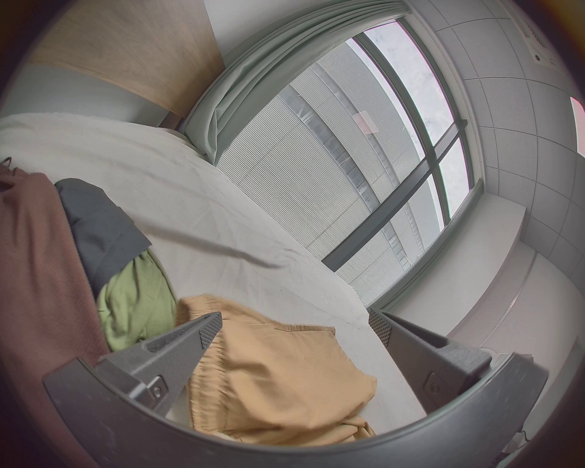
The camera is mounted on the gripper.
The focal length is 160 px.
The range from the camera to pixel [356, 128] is 104.0 cm.
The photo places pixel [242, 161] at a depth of 94.7 cm.
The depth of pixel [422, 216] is 145.2 cm.
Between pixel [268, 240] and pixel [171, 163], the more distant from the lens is pixel [268, 240].
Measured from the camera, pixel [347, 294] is 109.9 cm away.
